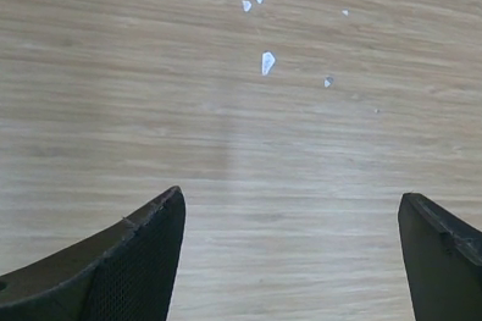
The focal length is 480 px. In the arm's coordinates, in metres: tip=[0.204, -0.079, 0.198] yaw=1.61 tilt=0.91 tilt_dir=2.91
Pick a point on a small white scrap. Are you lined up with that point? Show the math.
Small white scrap: at (269, 60)
Spot straight below the gripper: (209, 167)
Error right in the picture ~ 0.041 m
Error up in the picture ~ 0.074 m
Picture right, in the arm's axes = (cos(yaw), sin(yaw)) = (cos(1.61), sin(1.61)) = (-0.039, 0.999)
Picture up, in the arm's axes = (-sin(yaw), cos(yaw)) = (-0.999, -0.039)
Move = error right * picture right + error up * picture up = 0.041 * (-0.039, 0.999) + 0.074 * (-0.999, -0.039) = (-0.076, 0.038) m
Target = tip + move = (0.204, -0.079) + (-0.076, 0.038) = (0.128, -0.041) m
Distance to move = sqrt((-0.076)**2 + 0.038**2) = 0.085 m
Lined up (within 0.02 m)? 0.085 >= 0.02, so no
